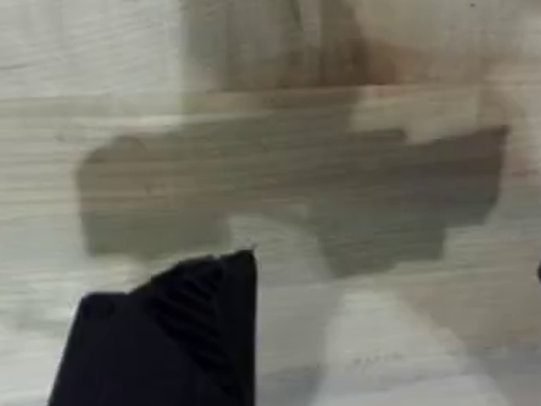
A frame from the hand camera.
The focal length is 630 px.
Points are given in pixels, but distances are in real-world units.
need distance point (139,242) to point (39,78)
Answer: I get 7.8 cm.
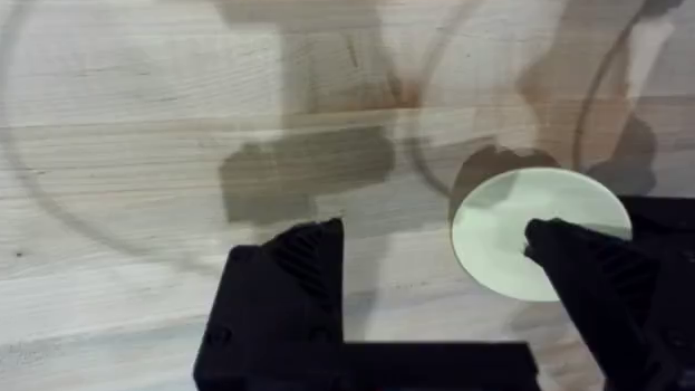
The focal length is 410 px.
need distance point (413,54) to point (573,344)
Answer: I get 32.6 cm.
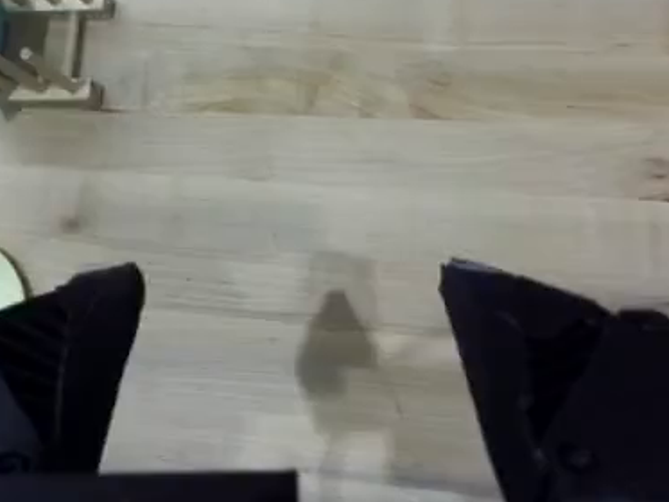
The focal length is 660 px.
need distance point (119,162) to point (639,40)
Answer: I get 34.6 cm.
